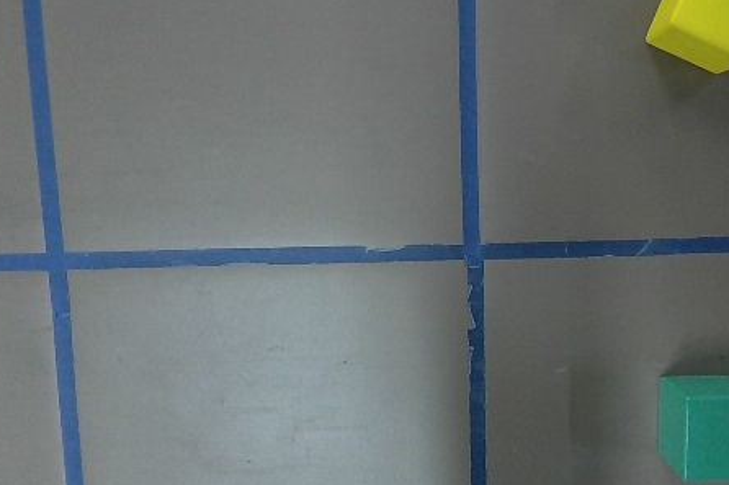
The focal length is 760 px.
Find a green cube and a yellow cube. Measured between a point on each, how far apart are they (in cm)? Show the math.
Green cube: at (713, 428), depth ~ 42.2 cm
Yellow cube: at (720, 0), depth ~ 39.3 cm
Difference across the image ~ 22.8 cm
Depth difference = 42.2 - 39.3 = 2.9 cm
Straight-line distance = sqrt(difference across the image**2 + depth difference**2) = sqrt(22.8**2 + 2.9**2) = 23.0 cm
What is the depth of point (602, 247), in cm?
45.5
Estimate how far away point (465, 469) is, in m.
0.466
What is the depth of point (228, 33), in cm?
42.4
